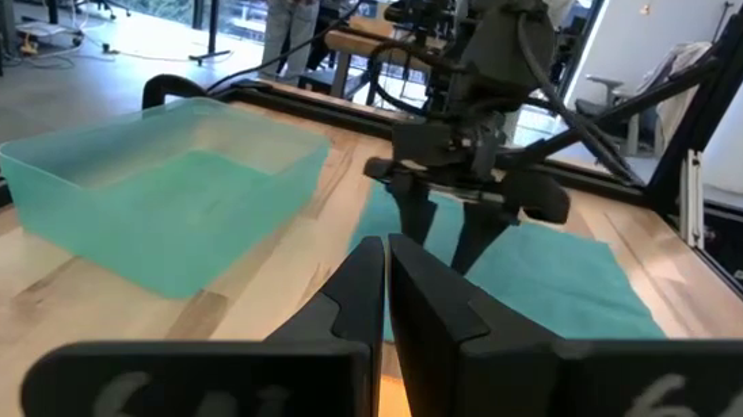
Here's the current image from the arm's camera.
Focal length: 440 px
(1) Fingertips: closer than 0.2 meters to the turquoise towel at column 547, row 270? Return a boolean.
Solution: False
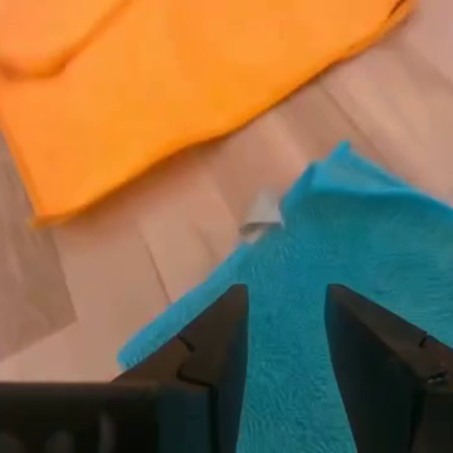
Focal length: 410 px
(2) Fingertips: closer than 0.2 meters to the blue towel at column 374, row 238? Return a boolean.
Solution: True
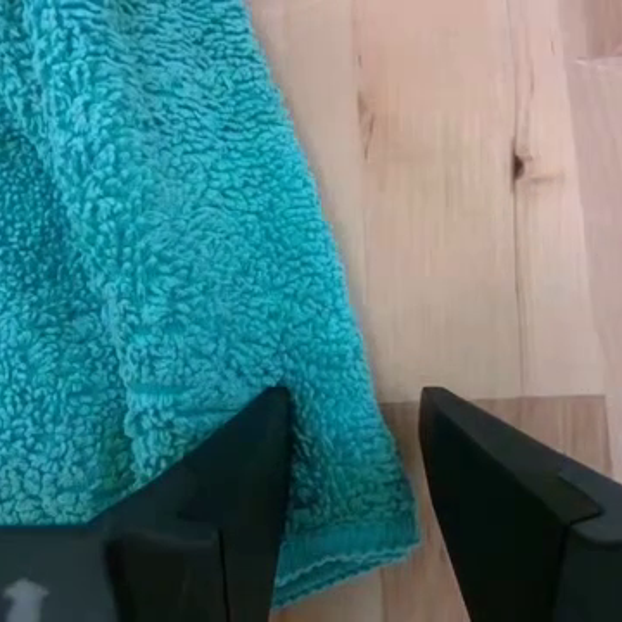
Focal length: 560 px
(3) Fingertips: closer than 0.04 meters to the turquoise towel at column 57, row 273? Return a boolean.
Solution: False
